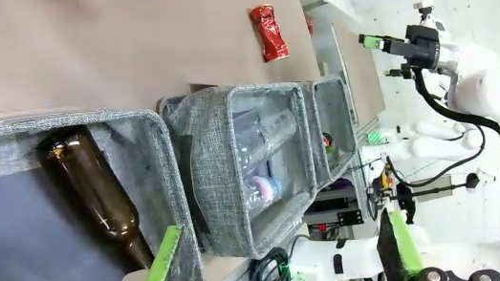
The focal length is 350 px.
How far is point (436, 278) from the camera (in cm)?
8.4
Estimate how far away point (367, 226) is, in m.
1.945
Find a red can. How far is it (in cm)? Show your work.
Position in the image: (274, 48)
Edges: (260, 5), (277, 58)
Span in pixels = √((277 − 260)² + (58 − 5)²) = 56 px
True span ≈ 12.2 cm
Depth = focal length × true span / span in pixels = 350 × 12.2 / 56 = 76.2 cm
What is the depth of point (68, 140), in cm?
28.3
